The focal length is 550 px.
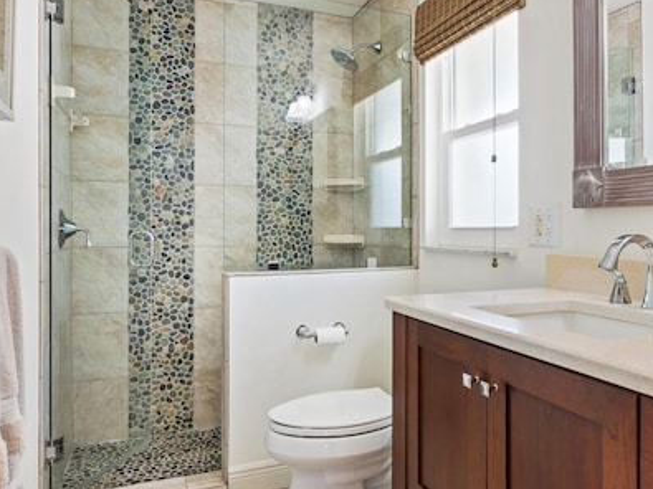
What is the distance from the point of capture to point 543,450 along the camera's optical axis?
96 cm

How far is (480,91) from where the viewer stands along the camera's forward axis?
7.37ft

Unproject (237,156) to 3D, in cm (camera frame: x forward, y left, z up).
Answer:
(273, 43, 43)

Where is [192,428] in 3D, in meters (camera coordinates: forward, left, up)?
(3.11, 0.71, -1.00)

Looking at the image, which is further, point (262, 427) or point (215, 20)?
point (215, 20)

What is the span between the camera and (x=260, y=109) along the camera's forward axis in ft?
8.57

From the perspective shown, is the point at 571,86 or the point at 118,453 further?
the point at 118,453

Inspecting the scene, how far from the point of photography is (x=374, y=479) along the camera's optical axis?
2.12m

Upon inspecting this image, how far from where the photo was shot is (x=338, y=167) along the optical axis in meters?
2.71

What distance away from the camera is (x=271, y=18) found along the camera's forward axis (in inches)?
104

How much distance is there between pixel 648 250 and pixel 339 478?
4.16 feet

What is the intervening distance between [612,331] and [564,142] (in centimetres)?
65

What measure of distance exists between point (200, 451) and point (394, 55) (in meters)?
2.18

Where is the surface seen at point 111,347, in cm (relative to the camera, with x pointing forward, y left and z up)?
(298, 109, -53)

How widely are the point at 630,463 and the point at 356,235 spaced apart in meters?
2.03

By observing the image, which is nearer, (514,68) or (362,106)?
(514,68)

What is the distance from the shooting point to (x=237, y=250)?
262 centimetres

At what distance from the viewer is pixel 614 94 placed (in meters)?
1.47

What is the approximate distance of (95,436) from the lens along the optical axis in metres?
2.86

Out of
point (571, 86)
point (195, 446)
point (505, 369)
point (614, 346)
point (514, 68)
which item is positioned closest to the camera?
point (614, 346)

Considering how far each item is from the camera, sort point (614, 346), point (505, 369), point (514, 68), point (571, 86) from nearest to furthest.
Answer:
point (614, 346) < point (505, 369) < point (571, 86) < point (514, 68)

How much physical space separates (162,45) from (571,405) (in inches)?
114

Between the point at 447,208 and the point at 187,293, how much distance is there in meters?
1.52
